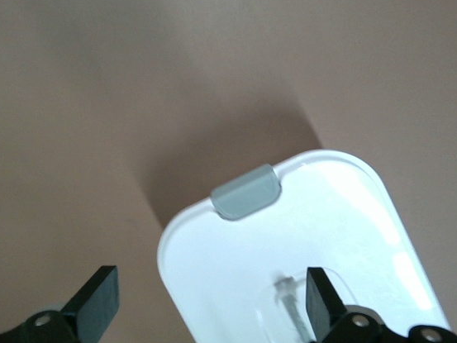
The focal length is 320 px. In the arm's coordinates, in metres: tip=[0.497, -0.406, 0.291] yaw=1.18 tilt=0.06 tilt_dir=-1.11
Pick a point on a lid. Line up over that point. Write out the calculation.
Lid: at (337, 209)
Spot straight below the gripper: (227, 209)
Error right in the image: about 0.103 m
Error up in the image: about -0.002 m
Image right, in the arm's axes = (cos(yaw), sin(yaw)) = (cos(1.18), sin(1.18)) = (0.381, 0.925)
Image up, in the arm's axes = (-sin(yaw), cos(yaw)) = (-0.925, 0.381)
Move = error right * image right + error up * image up = 0.103 * (0.381, 0.925) + (-0.002) * (-0.925, 0.381) = (0.041, 0.095) m
Target = tip + move = (0.497, -0.406) + (0.041, 0.095) = (0.538, -0.311) m
Length of the move = sqrt(0.041^2 + 0.095^2) = 0.103 m
Lined up before the move (within 0.02 m)? 0.103 >= 0.02, so no
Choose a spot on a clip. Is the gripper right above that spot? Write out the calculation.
Clip: at (246, 192)
Spot straight below the gripper: (227, 209)
Error right in the image: about 0.018 m
Error up in the image: about 0.016 m
Image right, in the arm's axes = (cos(yaw), sin(yaw)) = (cos(1.18), sin(1.18)) = (0.381, 0.925)
Image up, in the arm's axes = (-sin(yaw), cos(yaw)) = (-0.925, 0.381)
Move = error right * image right + error up * image up = 0.018 * (0.381, 0.925) + 0.016 * (-0.925, 0.381) = (-0.008, 0.023) m
Target = tip + move = (0.497, -0.406) + (-0.008, 0.023) = (0.489, -0.383) m
Length of the move = sqrt((-0.008)^2 + 0.023^2) = 0.024 m
Lined up (within 0.02 m)? 0.024 >= 0.02, so no
